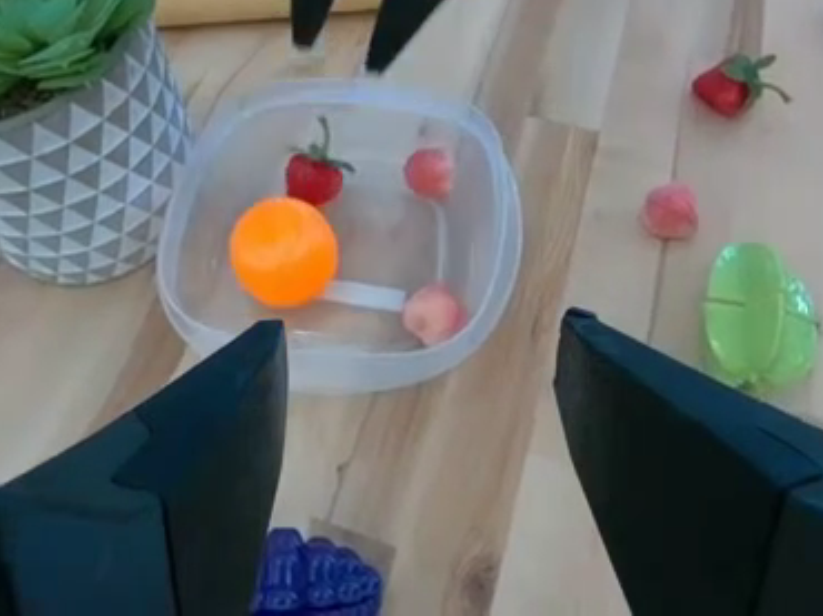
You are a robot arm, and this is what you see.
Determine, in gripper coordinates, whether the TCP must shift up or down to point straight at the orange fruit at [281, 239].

Down

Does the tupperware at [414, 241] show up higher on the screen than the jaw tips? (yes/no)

Yes

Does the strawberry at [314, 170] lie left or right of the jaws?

Left

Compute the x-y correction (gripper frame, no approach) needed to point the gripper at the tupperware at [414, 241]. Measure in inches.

Right 1 inch; down 4 inches

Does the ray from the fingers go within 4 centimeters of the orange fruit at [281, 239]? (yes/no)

No

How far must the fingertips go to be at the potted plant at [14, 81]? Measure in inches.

Around 10 inches

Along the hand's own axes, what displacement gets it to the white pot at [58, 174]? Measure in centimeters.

Left 14 centimeters; down 3 centimeters; forward 21 centimeters

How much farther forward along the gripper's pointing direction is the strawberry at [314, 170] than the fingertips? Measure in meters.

Around 0.28 meters

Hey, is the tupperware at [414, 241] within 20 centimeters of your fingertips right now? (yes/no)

No

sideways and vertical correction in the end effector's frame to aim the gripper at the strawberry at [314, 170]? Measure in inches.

Left 1 inch and down 2 inches

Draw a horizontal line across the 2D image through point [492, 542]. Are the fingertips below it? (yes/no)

No

